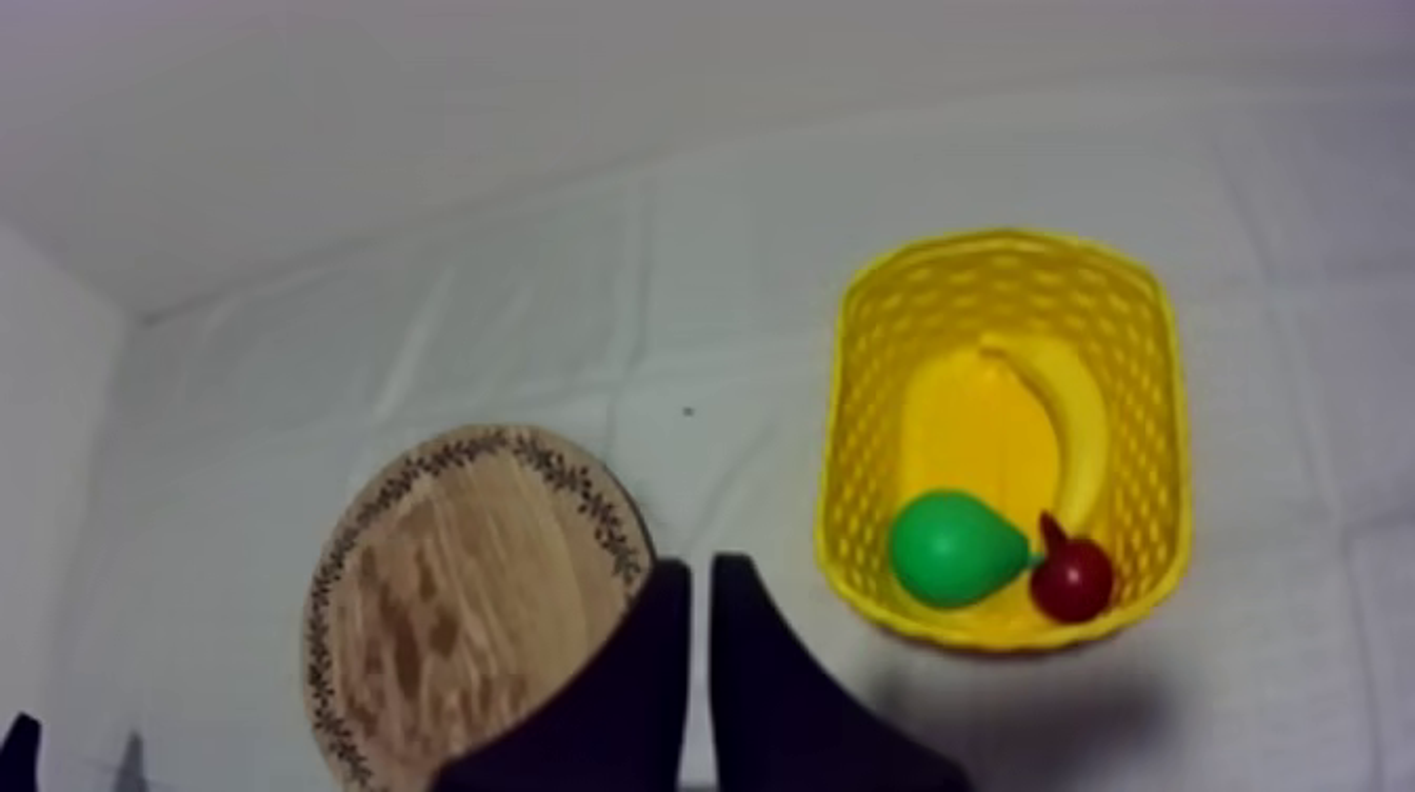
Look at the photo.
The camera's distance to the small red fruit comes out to 15.3 inches.
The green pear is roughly 2.5 inches across.
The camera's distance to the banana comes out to 17.6 inches.
